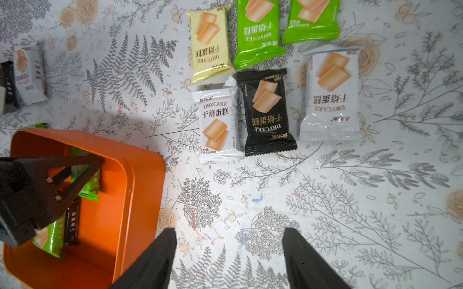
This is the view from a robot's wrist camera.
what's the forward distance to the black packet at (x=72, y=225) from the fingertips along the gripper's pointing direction 10.2cm
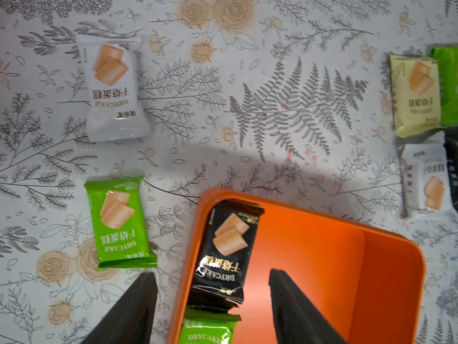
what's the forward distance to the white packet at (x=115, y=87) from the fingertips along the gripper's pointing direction 12.7cm
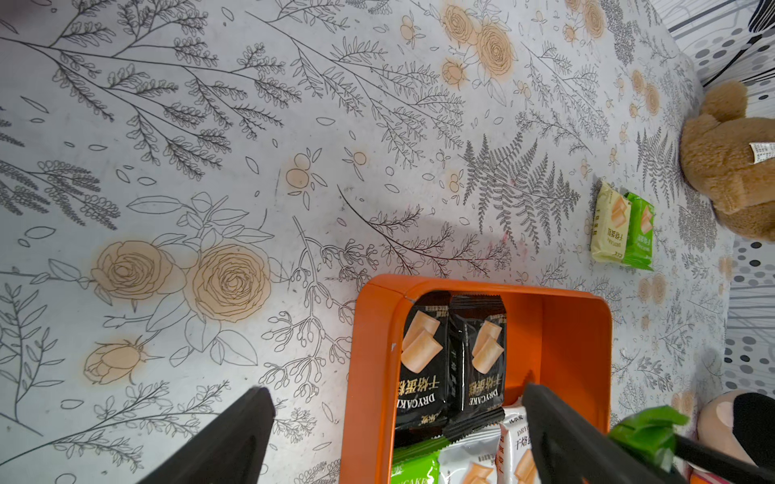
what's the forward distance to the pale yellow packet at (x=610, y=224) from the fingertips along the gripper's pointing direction 20.4cm
